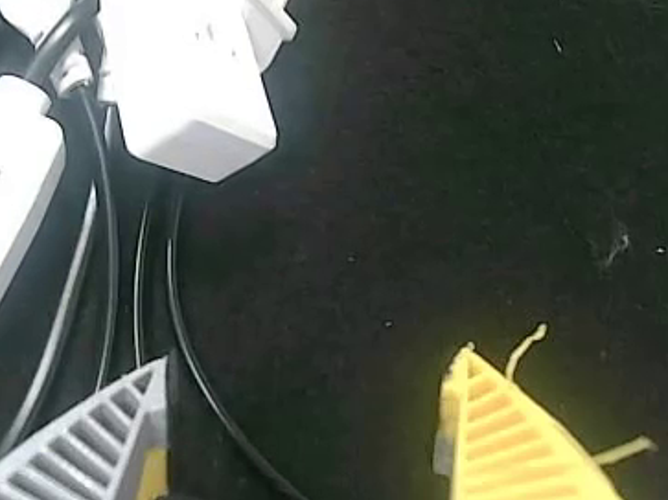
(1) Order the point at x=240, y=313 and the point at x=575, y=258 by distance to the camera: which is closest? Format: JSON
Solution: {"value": "point at x=240, y=313"}
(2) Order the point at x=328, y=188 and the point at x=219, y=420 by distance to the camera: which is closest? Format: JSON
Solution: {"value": "point at x=219, y=420"}
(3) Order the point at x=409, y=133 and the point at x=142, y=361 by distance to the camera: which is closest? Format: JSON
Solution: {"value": "point at x=142, y=361"}
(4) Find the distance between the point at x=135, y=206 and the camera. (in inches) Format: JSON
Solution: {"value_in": 7.4}
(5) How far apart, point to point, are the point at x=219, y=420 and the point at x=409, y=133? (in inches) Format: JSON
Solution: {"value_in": 3.7}
